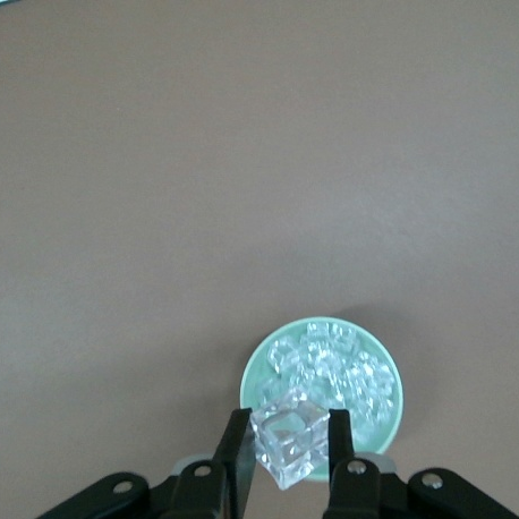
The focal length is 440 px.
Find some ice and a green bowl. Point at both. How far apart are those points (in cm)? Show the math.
Ice: pixel (289, 425), depth ≈ 16.8 cm
Green bowl: pixel (256, 371), depth ≈ 37.7 cm
Offset in the image plane ≈ 4.9 cm
Depth offset = 37.7 - 16.8 = 20.9 cm
Straight-line distance = √(offset in the image plane² + depth offset²) = √(4.9² + 20.9²) = 21.5 cm
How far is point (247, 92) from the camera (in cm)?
41.8
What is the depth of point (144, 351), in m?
0.419
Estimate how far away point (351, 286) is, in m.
0.414
